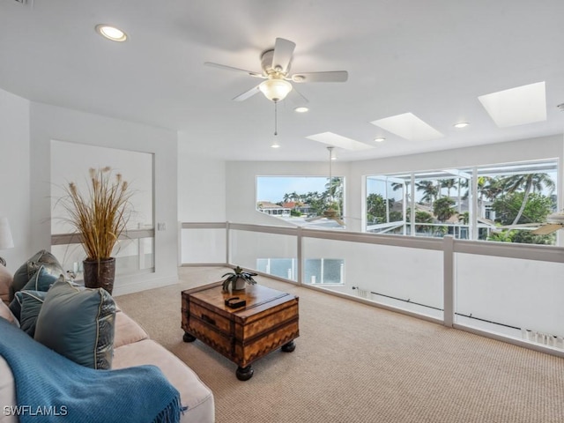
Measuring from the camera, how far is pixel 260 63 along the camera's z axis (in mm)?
2307

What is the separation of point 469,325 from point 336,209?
16.0 ft

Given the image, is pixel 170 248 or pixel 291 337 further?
pixel 170 248

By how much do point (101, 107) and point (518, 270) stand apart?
4963mm

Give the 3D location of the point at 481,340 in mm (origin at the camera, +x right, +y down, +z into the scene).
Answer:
(1899, 1228, 2609)

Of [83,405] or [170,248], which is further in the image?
[170,248]

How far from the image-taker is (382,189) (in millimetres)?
7207

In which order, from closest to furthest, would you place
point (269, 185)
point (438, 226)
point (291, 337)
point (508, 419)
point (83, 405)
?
point (83, 405)
point (508, 419)
point (291, 337)
point (438, 226)
point (269, 185)

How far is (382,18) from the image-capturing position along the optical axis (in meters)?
1.75

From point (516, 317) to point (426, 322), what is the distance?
2.82 feet

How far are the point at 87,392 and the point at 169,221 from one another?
3621 millimetres

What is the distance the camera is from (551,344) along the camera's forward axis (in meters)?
2.56

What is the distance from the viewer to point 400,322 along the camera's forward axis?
3012 millimetres

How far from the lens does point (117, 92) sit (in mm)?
2885

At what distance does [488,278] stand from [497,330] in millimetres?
500

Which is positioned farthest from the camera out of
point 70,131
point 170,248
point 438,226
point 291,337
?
point 438,226

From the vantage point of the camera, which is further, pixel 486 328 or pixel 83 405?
pixel 486 328

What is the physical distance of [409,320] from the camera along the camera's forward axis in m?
3.06

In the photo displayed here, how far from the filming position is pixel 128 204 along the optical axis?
3965mm

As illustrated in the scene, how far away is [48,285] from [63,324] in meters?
0.84

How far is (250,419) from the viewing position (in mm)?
1664

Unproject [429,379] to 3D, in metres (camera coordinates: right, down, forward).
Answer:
(1.09, 1.24, 2.02)

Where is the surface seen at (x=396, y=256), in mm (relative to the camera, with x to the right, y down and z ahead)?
(1504, 598, 3613)
